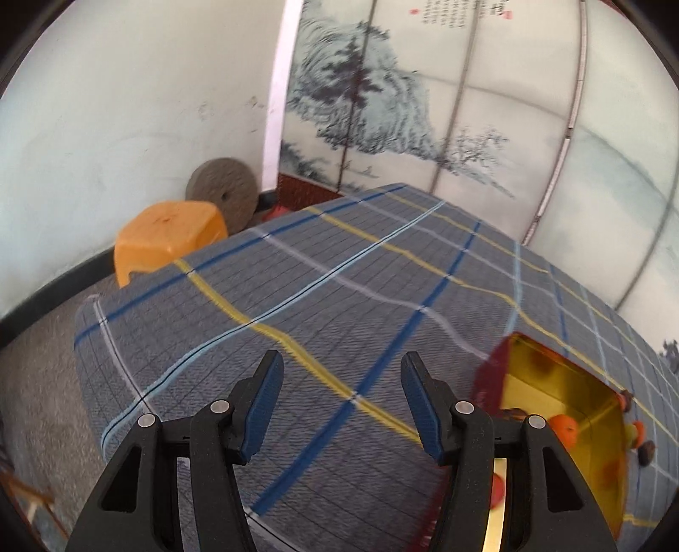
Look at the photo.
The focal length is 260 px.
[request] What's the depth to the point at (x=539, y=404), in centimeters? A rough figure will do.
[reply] 18 cm
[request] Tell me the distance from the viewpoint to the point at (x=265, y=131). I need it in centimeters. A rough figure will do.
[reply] 141 cm
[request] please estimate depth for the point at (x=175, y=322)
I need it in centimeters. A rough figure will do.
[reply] 19 cm
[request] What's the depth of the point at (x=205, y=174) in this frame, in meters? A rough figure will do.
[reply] 1.18 m
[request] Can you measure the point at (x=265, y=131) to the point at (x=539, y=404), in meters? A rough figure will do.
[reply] 1.79 m
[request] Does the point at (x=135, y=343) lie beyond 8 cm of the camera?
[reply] yes
